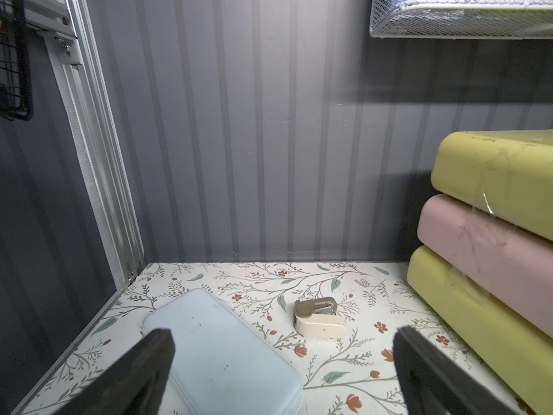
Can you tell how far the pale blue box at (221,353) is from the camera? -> Around 10.0 in
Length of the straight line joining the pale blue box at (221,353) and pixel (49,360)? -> Around 9.8 in
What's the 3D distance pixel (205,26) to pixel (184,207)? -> Around 11.3 in
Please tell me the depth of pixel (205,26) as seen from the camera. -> Around 14.0 in
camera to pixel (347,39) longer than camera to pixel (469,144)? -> Yes
